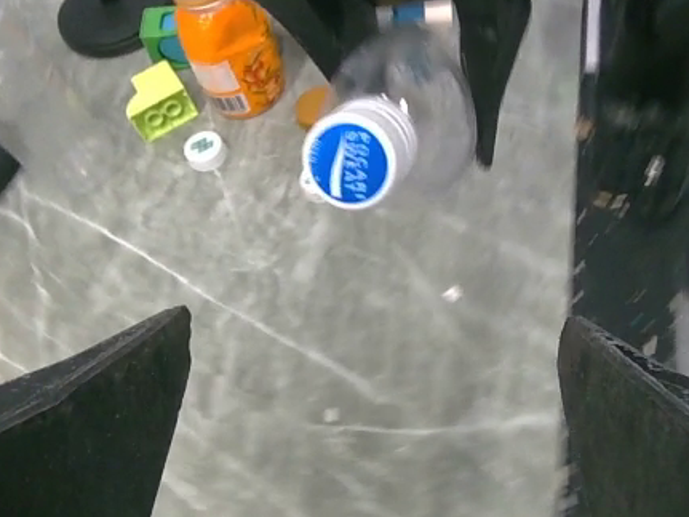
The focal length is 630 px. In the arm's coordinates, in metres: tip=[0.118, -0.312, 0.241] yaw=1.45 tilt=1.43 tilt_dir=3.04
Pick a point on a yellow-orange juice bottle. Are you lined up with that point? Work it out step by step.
Yellow-orange juice bottle: pixel (226, 34)
Spot straight below the gripper: (442, 504)
Gap right in the picture: about -0.136 m
Gap up in the picture: about 0.292 m
Picture right, in the arm's axes = (cos(yaw), sin(yaw)) = (cos(1.45), sin(1.45)) = (0.121, 0.993)
Picture up, in the arm's axes = (-sin(yaw), cos(yaw)) = (-0.993, 0.121)
Move = gap right * picture right + gap up * picture up = -0.136 * (0.121, 0.993) + 0.292 * (-0.993, 0.121) = (-0.306, -0.100) m
Target = tip + move = (0.118, -0.312) + (-0.306, -0.100) = (-0.188, -0.412) m
Distance to move = sqrt((-0.306)^2 + (-0.100)^2) = 0.322 m
Lined up (within 0.02 m)? 0.322 >= 0.02, so no
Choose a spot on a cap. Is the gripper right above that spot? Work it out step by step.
Cap: pixel (203, 148)
Spot straight below the gripper: (442, 504)
Gap right in the picture: about -0.171 m
Gap up in the picture: about 0.250 m
Picture right, in the arm's axes = (cos(yaw), sin(yaw)) = (cos(1.45), sin(1.45)) = (0.121, 0.993)
Picture up, in the arm's axes = (-sin(yaw), cos(yaw)) = (-0.993, 0.121)
Move = gap right * picture right + gap up * picture up = -0.171 * (0.121, 0.993) + 0.250 * (-0.993, 0.121) = (-0.269, -0.140) m
Target = tip + move = (0.118, -0.312) + (-0.269, -0.140) = (-0.151, -0.452) m
Distance to move = sqrt((-0.269)^2 + (-0.140)^2) = 0.303 m
Lined up (within 0.02 m)? 0.303 >= 0.02, so no
